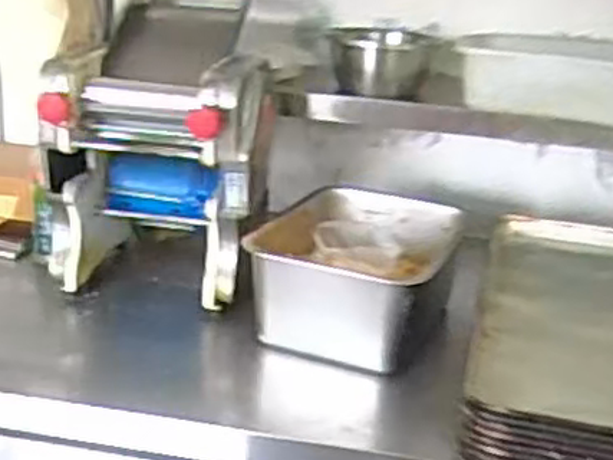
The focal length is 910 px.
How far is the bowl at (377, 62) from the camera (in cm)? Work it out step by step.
Opposite edges: (328, 36), (438, 42)
Actual size: about 18.3 cm
Size in the image = sqrt((438 - 328)^2 + (42 - 36)^2) = 110 px
Depth = focal length * actual size / size in the image = 910 * 18.3 / 110 = 151.4 cm
